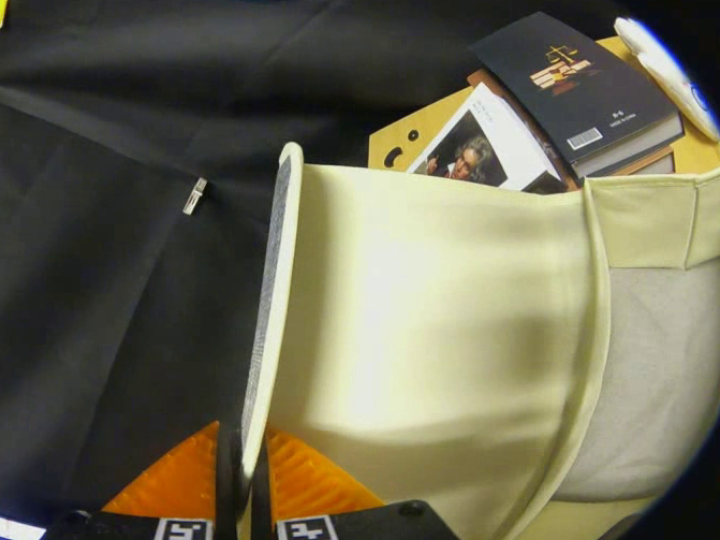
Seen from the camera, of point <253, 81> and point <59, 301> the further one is point <253, 81>.
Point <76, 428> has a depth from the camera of four hundred forty millimetres.
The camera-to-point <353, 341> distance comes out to one hundred sixty millimetres.
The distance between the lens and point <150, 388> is five hundred seventy-two millimetres.
